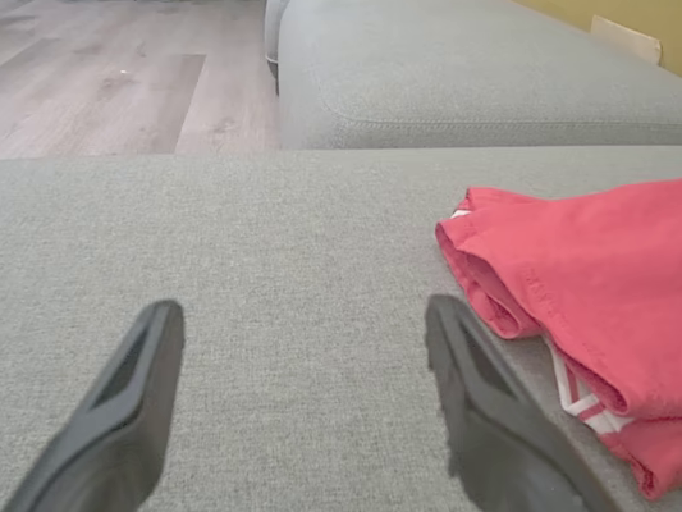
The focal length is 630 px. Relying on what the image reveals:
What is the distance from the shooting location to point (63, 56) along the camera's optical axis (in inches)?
90.71

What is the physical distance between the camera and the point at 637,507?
0.23m

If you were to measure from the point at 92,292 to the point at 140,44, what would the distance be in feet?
8.24

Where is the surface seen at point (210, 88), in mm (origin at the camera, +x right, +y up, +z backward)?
(-424, 542, -2003)

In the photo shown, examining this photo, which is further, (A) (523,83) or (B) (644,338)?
(A) (523,83)

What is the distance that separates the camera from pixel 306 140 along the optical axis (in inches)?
31.31

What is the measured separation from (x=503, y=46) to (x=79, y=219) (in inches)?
28.56

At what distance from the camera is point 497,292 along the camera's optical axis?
11.76 inches

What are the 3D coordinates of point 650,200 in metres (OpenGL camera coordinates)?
(0.161, 0.029, -0.335)

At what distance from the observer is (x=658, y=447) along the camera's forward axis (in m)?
0.23

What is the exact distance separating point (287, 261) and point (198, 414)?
116mm

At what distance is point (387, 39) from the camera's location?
96.5 centimetres

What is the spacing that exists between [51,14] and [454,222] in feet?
10.91

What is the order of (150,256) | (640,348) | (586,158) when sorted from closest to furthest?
1. (640,348)
2. (150,256)
3. (586,158)

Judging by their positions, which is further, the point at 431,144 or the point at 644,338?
the point at 431,144

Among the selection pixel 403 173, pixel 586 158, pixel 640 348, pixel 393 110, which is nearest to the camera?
pixel 640 348

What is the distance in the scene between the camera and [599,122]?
0.75 metres

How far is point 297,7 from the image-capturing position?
1434 millimetres

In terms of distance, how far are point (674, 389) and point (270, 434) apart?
0.15m

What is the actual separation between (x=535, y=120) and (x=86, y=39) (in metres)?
2.40

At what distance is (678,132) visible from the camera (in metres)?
0.76

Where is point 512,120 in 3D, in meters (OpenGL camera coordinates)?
(0.197, 0.157, -0.738)
